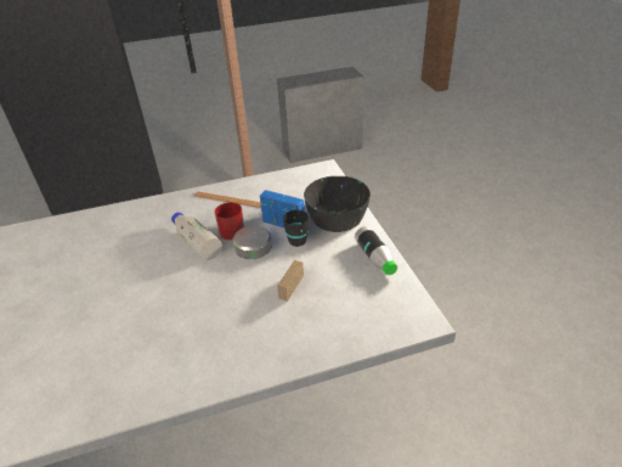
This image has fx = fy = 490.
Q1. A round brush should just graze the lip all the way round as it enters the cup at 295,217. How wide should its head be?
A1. 6cm.

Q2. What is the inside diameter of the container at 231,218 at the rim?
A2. 6cm.

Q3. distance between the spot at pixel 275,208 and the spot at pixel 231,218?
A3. 11cm.

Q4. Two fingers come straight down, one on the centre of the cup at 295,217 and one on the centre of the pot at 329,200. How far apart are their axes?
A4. 13cm.

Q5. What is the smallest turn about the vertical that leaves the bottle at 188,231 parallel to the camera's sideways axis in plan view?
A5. 50 deg.

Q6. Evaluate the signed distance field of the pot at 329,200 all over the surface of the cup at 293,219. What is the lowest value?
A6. 2cm.

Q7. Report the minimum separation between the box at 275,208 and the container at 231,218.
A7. 5cm.

